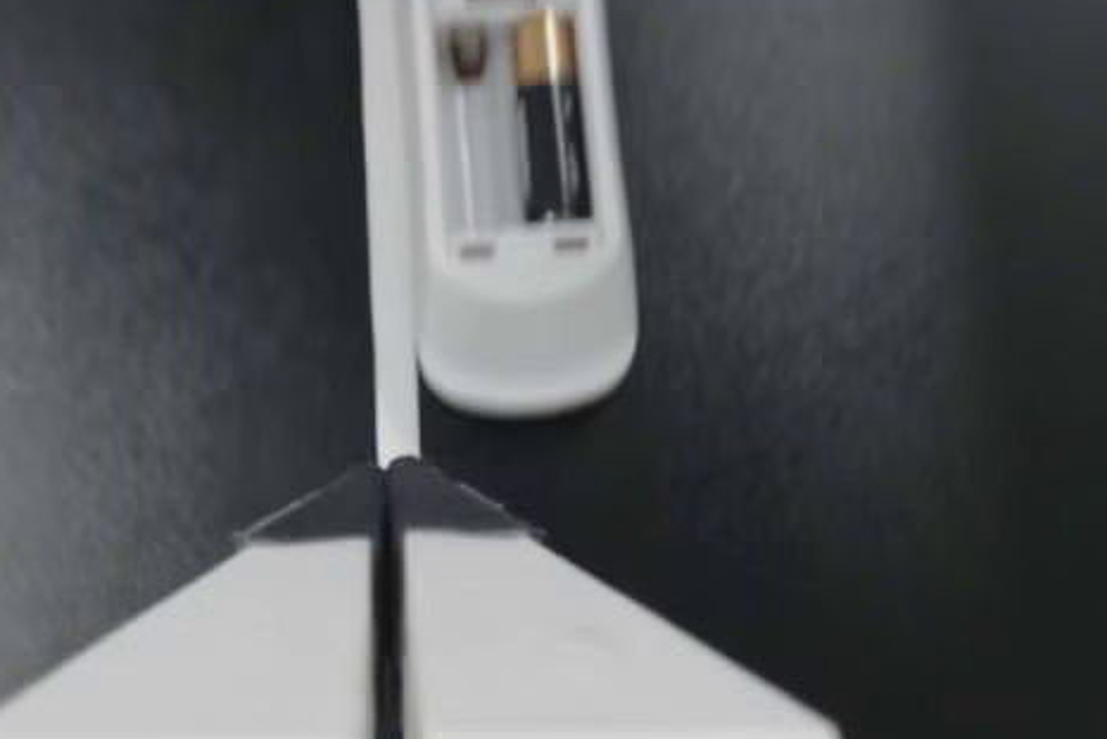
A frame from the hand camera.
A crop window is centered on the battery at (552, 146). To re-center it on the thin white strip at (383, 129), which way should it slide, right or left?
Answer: Left.
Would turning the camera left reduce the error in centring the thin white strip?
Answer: Yes.
